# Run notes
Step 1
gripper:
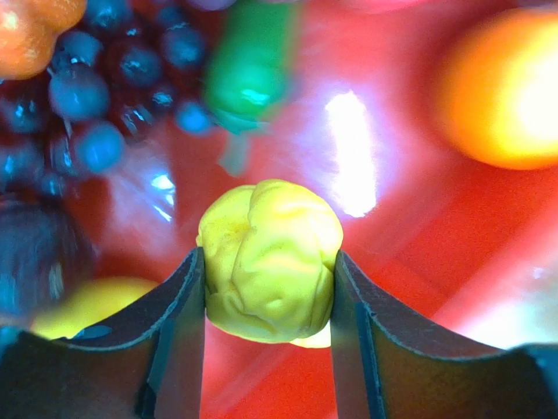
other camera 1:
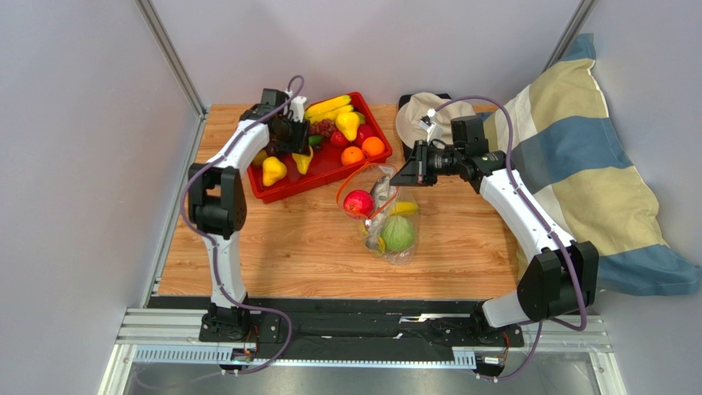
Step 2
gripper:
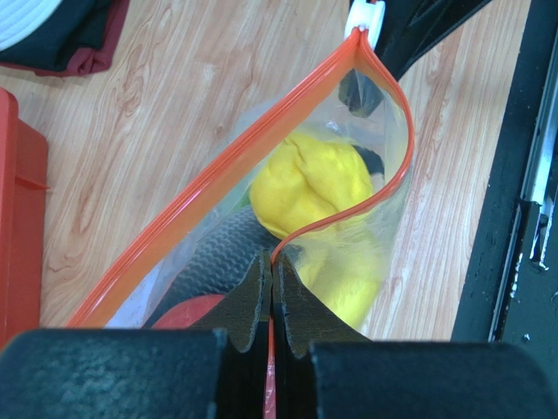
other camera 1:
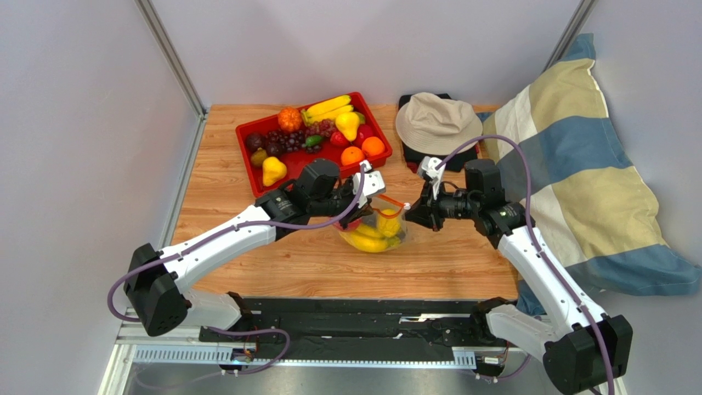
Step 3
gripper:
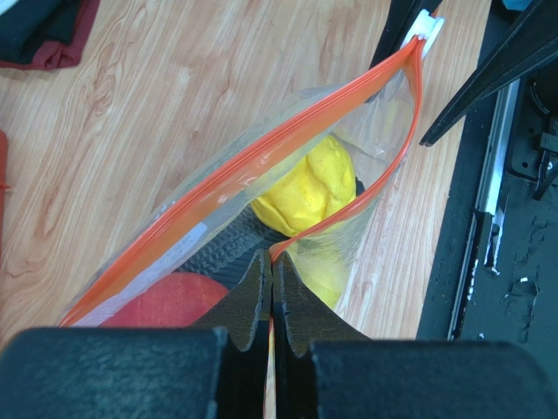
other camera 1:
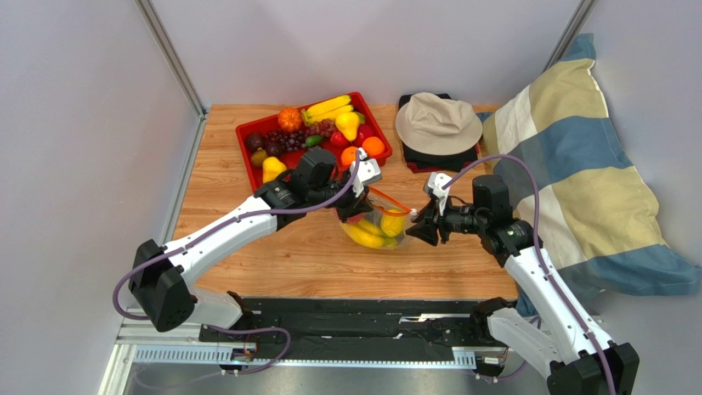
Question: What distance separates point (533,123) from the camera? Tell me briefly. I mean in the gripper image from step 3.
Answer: 398 millimeters, roughly.

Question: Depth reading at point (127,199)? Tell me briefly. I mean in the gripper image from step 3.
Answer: Maybe 357 millimeters.

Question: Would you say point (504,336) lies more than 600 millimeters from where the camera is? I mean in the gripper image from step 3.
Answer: no

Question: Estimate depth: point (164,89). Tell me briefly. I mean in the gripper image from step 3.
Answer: Estimated at 383 millimeters.

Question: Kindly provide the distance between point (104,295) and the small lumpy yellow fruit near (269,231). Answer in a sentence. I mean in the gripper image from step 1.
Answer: I get 82 millimeters.

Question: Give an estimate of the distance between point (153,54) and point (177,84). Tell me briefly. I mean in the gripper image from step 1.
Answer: Straight line: 14 millimeters.

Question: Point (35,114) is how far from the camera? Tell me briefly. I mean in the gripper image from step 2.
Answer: 393 millimeters, roughly.

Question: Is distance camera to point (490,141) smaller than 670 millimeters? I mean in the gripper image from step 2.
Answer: yes

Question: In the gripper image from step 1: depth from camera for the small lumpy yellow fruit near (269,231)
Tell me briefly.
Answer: Around 121 millimeters.

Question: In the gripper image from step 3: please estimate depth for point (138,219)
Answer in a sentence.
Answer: I'd estimate 354 millimeters.

